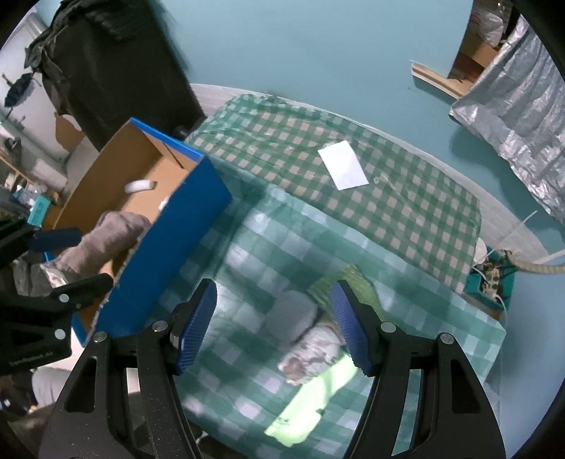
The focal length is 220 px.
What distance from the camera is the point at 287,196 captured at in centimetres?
32.0

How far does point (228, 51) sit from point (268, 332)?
0.92 meters

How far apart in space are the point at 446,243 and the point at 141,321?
0.84m

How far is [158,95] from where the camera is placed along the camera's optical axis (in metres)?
0.80

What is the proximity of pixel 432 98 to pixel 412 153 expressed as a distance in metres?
0.25

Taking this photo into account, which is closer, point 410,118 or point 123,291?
point 123,291

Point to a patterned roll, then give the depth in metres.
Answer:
[311, 353], 0.209 metres

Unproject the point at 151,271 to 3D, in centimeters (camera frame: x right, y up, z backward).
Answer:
(-15.6, -5.5, -24.4)

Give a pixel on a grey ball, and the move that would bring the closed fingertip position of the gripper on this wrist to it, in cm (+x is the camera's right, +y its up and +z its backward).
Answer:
[295,318], offset (2.3, -6.5, -10.3)

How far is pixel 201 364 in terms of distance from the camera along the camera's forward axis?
0.834 feet

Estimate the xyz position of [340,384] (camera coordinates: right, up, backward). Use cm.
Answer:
(8.7, -20.3, -22.1)

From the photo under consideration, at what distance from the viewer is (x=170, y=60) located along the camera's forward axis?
716 millimetres

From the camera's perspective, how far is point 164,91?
81.2 centimetres

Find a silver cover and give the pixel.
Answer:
(512, 117)

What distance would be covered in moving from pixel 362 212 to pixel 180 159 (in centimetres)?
53.4

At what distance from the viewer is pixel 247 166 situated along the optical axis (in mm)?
756

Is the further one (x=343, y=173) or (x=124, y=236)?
(x=343, y=173)

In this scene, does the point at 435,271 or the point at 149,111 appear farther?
the point at 149,111

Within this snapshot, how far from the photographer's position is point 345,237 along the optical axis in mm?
291

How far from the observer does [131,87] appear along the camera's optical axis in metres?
0.65
